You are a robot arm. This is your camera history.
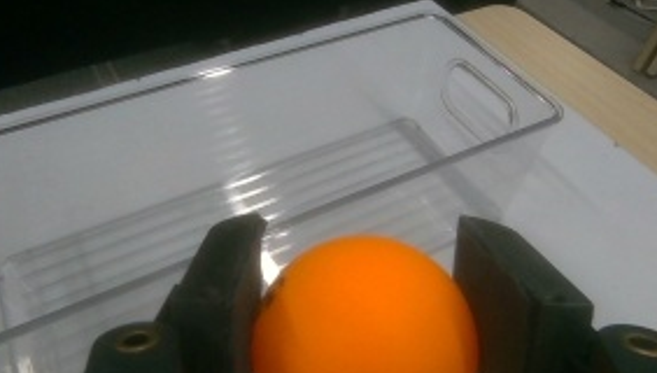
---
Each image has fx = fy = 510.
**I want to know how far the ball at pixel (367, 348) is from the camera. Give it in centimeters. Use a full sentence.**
The distance from the camera to the ball at pixel (367, 348) comes out to 7.6 cm.

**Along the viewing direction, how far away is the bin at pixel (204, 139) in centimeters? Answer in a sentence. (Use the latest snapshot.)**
The distance from the camera to the bin at pixel (204, 139) is 25.8 cm.

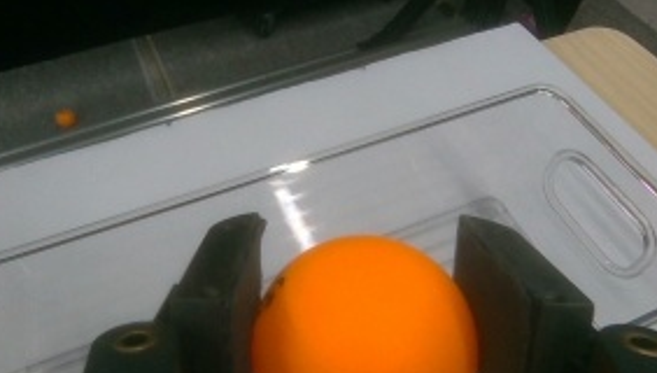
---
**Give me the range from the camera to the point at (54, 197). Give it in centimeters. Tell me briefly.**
The depth of the point at (54, 197) is 25.5 cm.

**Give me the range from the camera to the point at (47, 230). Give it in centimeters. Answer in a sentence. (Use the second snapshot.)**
Looking through the camera, the point at (47, 230) is about 24.3 cm away.

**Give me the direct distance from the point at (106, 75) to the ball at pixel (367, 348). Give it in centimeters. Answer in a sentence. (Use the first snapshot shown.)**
Between the point at (106, 75) and the ball at pixel (367, 348), the distance is 143.0 cm.

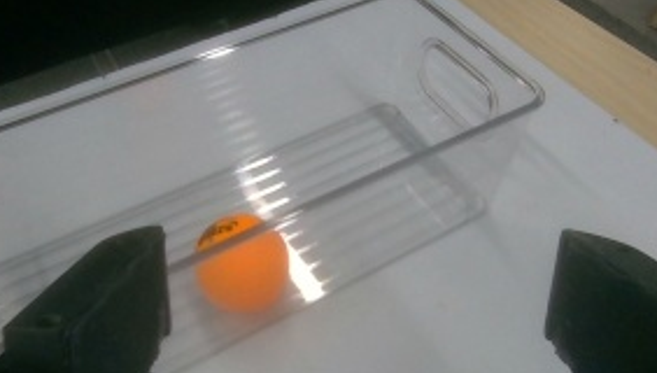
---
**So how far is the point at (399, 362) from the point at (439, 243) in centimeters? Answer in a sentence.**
The segment joining the point at (399, 362) and the point at (439, 243) has a length of 6.3 cm.

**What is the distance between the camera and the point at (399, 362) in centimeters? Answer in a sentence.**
The z-distance from the camera to the point at (399, 362) is 20.9 cm.

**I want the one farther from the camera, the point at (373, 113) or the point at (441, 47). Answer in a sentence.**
Between the point at (373, 113) and the point at (441, 47), the one lying at greater depth is the point at (373, 113).

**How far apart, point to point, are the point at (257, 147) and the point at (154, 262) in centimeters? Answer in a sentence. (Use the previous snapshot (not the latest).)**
The estimated distance from the point at (154, 262) to the point at (257, 147) is 8.7 cm.

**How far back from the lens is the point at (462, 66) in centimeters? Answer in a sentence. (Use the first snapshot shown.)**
Seen from the camera, the point at (462, 66) lies at a depth of 27.5 cm.

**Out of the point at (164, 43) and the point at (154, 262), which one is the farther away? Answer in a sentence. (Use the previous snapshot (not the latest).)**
Seen from the camera, of the point at (164, 43) and the point at (154, 262) the further one is the point at (164, 43).

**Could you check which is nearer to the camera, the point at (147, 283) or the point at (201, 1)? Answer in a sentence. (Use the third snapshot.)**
Looking at the point at (147, 283) and the point at (201, 1), what sits nearer the lens is the point at (147, 283).

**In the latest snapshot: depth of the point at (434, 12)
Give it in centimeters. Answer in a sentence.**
The range from the camera to the point at (434, 12) is 24.6 cm.

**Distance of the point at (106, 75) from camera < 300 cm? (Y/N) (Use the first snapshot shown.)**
Y.

